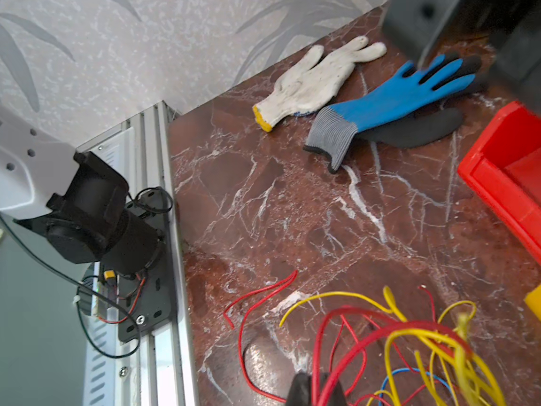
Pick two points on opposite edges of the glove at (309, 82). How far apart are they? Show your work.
True size ≈ 22.0 cm
Opposite edges: (260, 125), (364, 36)
Apparent size = √((364 - 260)² + (125 - 36)²) = 137 px
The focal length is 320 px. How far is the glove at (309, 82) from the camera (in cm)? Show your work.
Distance from the camera = focal length · true size / apparent size = 320 · 22.0 / 137 = 51.4 cm
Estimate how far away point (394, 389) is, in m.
0.264
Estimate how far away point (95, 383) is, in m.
0.346
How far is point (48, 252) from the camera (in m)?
0.478
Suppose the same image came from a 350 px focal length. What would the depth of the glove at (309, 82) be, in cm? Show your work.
Distance from the camera = focal length · true size / apparent size = 350 · 22.0 / 137 = 56.2 cm
